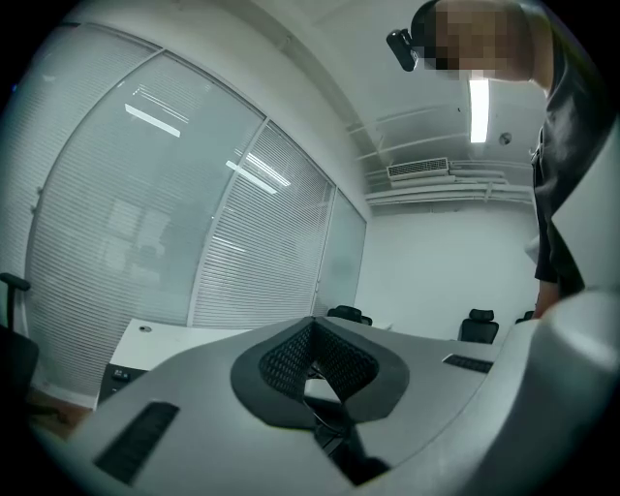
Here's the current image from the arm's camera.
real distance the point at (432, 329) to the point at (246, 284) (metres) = 2.26
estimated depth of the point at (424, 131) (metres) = 1.40
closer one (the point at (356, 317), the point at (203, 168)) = point at (203, 168)
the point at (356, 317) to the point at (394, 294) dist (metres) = 0.91
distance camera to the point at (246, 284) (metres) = 0.92
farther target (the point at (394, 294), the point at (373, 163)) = point at (373, 163)
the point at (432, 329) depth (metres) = 1.44
